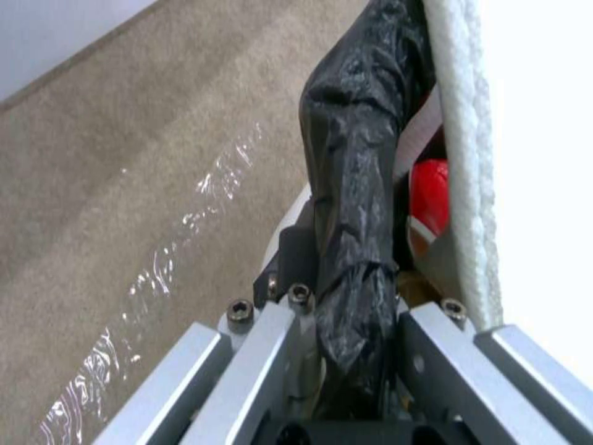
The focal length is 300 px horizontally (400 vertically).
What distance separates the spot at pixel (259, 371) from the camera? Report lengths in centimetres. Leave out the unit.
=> 7.0
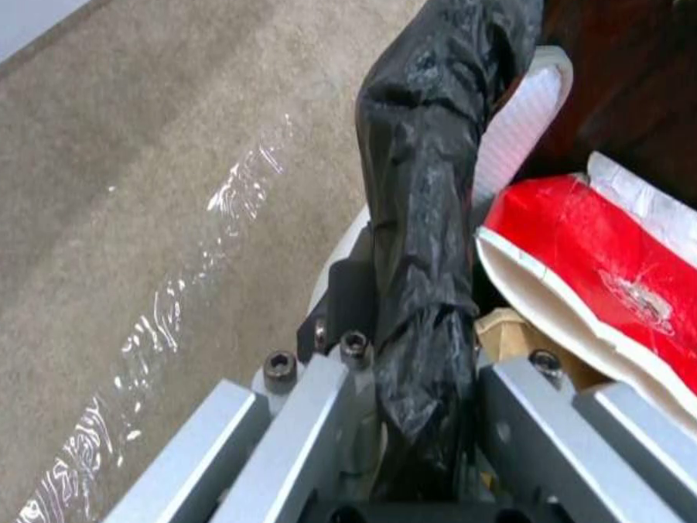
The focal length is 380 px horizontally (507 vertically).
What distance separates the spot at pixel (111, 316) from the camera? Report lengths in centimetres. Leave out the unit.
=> 36.1
